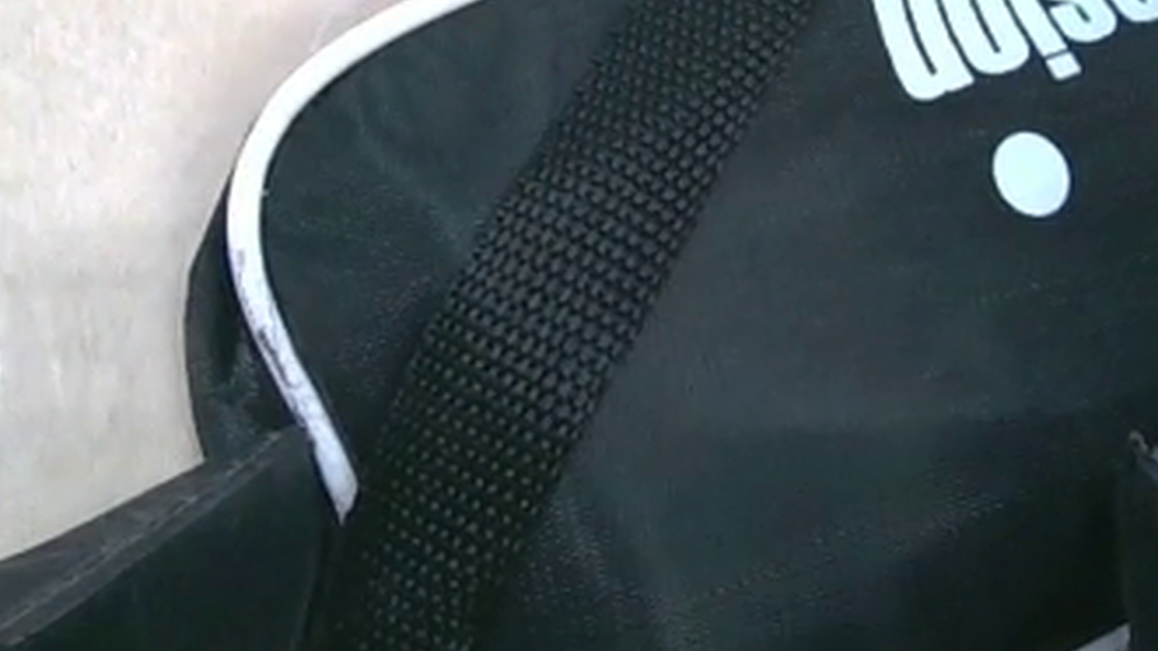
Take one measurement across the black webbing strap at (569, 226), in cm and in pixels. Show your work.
True span: about 1.9 cm
Edges: (510, 194), (667, 279)
Span in pixels = sqrt((667 - 510)^2 + (279 - 194)^2) = 179 px
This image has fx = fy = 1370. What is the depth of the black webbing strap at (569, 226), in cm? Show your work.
Distance = focal length * true span / span in pixels = 1370 * 1.9 / 179 = 14.5 cm
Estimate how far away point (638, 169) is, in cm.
15.2
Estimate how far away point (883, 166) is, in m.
0.163
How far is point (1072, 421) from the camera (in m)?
0.161
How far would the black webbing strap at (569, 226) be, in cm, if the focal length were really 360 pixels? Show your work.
Distance = focal length * true span / span in pixels = 360 * 1.9 / 179 = 3.8 cm
